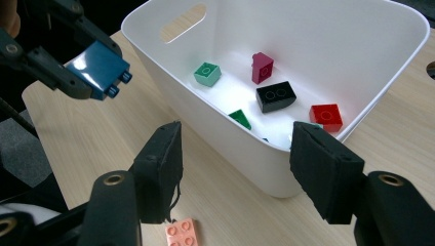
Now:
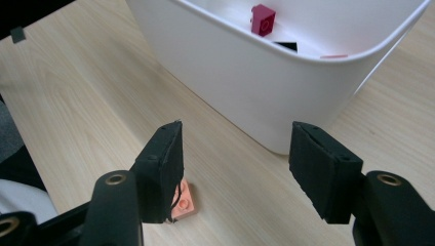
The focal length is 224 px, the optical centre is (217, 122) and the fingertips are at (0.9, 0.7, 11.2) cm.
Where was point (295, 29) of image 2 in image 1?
[293, 74]
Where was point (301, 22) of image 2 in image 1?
[297, 69]
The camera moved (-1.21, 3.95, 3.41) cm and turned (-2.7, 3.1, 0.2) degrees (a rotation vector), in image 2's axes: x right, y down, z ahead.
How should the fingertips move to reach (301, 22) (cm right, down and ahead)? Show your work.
Same point in image 1: (297, 69)
Lens distortion: small
With the camera's turn undone = (297, 69) rotated by (2.7, -3.1, -0.2) degrees = (284, 59)
Disparity in y = 59 - 22 = 37 px
Pixels from centre = 59 - 122 = -63 px
Depth = (focal length * move down - pixels from centre * move ahead) / disparity = (224 * 3.95 - (-63) * 3.41) / 37 = (884.8 - (-214.83)) / 37 = 1099.63 / 37 = 29.7 cm
Right of the camera ≈ 11.2 cm
Down from the camera ≈ -13.5 cm
From the fingertips = (right, down, depth) - fingertips = (11.2, -13.5, 29.7) - (0.9, 0.7, 11.2) = (10.3, -14.2, 18.5) cm
Would the fingertips close on that exact spot? no
